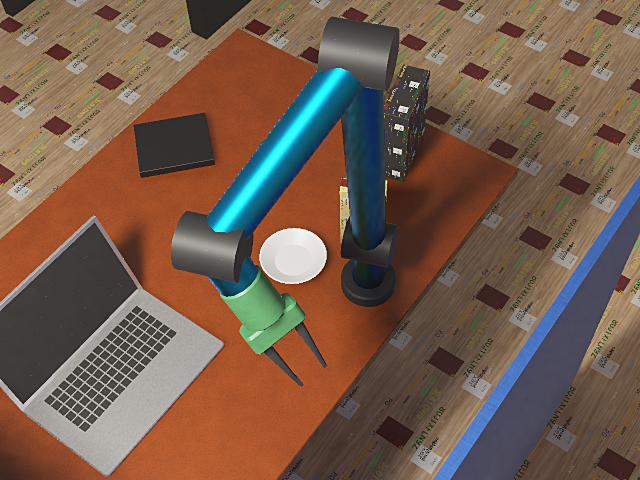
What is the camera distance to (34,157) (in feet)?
10.39

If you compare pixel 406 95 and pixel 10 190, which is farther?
pixel 10 190

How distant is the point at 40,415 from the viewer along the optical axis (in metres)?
1.74

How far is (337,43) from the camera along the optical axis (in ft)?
3.95

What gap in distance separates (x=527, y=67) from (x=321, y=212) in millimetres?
1650

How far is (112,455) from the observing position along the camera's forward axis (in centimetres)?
168.7

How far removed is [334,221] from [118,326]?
517 millimetres

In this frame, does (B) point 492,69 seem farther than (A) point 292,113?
Yes

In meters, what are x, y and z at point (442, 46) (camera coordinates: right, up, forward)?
(0.465, 0.734, 3.434)

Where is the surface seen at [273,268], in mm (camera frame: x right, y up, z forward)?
(-99, -61, 1922)

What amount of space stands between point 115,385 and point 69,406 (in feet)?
0.31

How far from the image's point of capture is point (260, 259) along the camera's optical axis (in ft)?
6.30

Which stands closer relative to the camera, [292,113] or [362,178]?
[292,113]

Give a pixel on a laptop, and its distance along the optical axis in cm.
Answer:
(96,350), 181.5 cm

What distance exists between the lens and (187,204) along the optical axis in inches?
80.26

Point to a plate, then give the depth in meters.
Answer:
[293, 256], 1.944 meters

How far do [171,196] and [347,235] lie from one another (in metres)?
0.51

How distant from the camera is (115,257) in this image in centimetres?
182.6

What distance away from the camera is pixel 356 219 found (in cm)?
163.2
